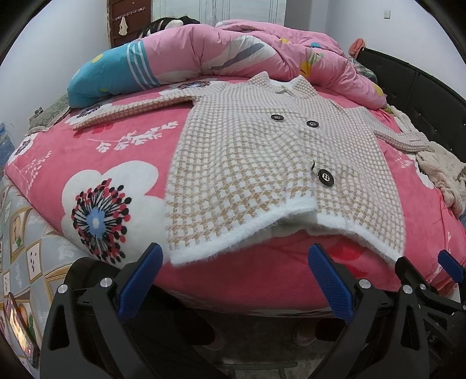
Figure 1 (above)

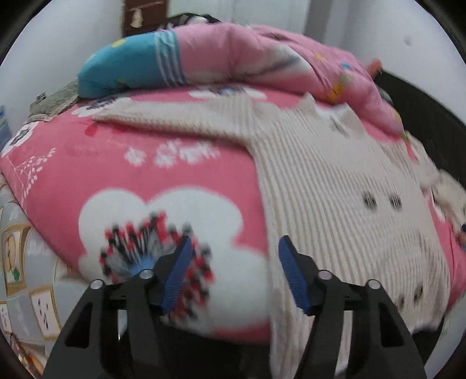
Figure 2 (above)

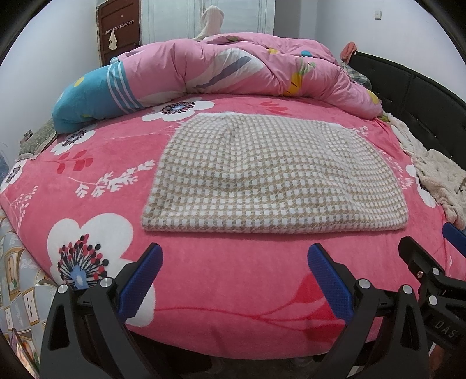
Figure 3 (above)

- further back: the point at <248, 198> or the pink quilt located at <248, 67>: pink quilt located at <248, 67>
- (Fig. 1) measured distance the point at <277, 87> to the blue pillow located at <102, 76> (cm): 67
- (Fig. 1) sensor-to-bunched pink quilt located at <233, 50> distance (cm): 52
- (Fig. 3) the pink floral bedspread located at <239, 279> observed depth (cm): 18
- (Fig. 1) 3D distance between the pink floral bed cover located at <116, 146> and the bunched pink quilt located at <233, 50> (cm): 57
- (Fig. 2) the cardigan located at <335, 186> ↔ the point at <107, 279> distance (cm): 31
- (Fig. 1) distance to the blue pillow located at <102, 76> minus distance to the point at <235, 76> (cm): -21
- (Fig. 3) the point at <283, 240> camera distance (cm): 22
